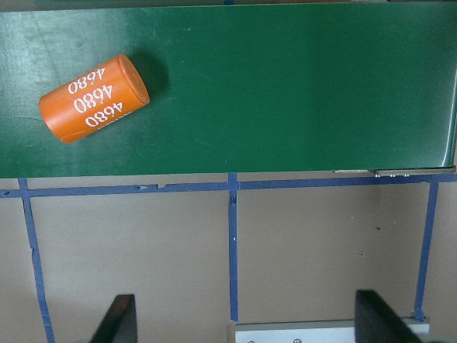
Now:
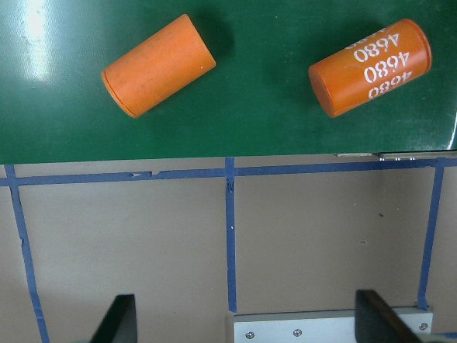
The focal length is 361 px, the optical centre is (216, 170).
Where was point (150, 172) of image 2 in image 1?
[156, 185]
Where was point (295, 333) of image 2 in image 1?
[295, 342]
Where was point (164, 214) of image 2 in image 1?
[169, 225]
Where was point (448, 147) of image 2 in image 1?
[441, 165]
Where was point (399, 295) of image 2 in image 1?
[396, 306]
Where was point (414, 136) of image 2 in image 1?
[408, 154]
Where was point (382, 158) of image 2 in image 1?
[377, 175]
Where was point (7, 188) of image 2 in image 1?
[19, 199]
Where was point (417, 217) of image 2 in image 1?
[413, 231]
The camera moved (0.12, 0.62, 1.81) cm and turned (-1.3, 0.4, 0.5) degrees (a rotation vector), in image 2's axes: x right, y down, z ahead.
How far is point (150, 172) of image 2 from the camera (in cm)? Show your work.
Same point in image 1: (156, 185)
Lens distortion: small
Corrected for the turn = (156, 185) rotated by (1.3, -0.4, -0.5) degrees = (154, 177)
Disparity in y = 177 − 172 = 5 px, too small to triangulate
Depth ≈ 40.1 cm
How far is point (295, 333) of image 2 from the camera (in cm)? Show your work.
Same point in image 1: (295, 342)
Lens distortion: small
Corrected for the turn = (295, 342) rotated by (1.3, -0.4, -0.5) degrees = (293, 331)
Disparity in x = 293 − 295 = -2 px, too small to triangulate
Depth ≈ 45.9 cm
